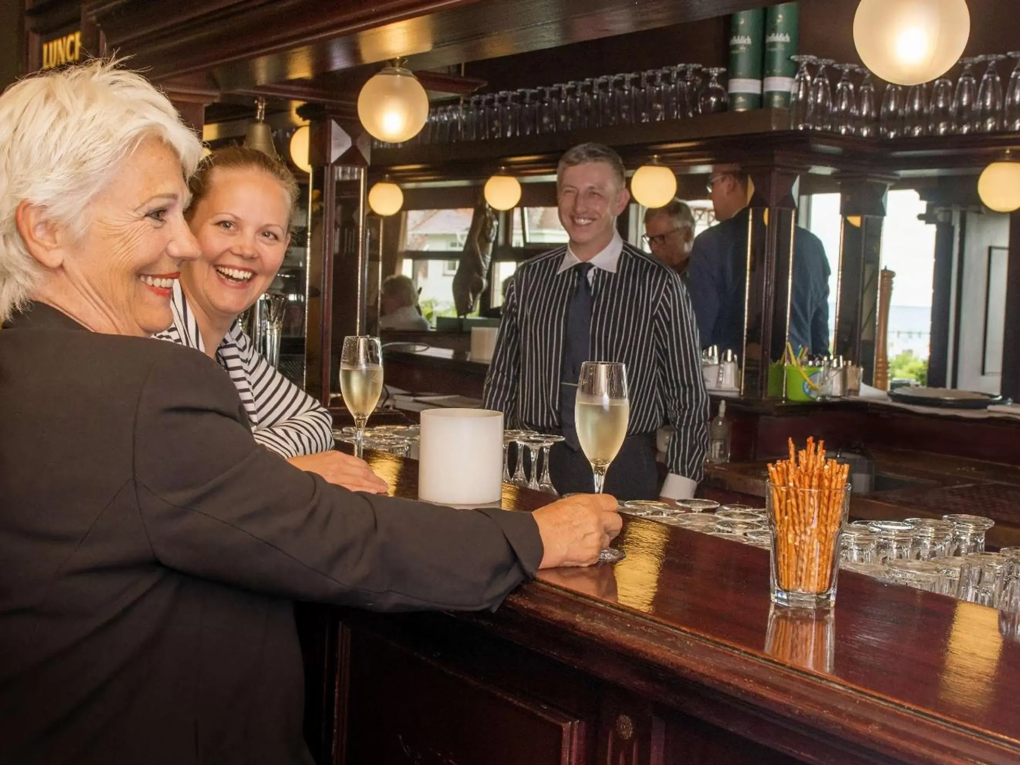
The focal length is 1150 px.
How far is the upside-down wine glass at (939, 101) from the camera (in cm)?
582.8
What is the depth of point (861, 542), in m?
1.791
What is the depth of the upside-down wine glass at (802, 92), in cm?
594.9
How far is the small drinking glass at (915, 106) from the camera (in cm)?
593.0
